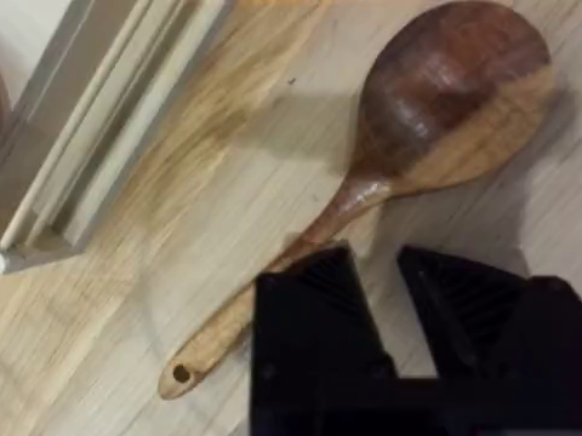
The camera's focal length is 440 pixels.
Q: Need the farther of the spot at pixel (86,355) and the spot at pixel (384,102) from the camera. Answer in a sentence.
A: Of the spot at pixel (86,355) and the spot at pixel (384,102), the one sitting further away is the spot at pixel (86,355).
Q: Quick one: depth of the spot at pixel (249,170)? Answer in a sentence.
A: The spot at pixel (249,170) appears at a camera distance of 22.0 centimetres.
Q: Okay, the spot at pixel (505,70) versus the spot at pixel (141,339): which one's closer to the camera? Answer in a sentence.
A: In the depth comparison of the spot at pixel (505,70) and the spot at pixel (141,339), the closer one is the spot at pixel (505,70).
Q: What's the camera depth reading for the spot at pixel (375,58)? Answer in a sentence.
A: The distance from the camera to the spot at pixel (375,58) comes out to 20.3 centimetres.
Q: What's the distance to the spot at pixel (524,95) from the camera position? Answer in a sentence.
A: The range from the camera to the spot at pixel (524,95) is 18.0 centimetres.
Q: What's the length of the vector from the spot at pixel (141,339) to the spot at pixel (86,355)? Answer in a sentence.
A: The straight-line distance between the spot at pixel (141,339) and the spot at pixel (86,355) is 3.8 centimetres.
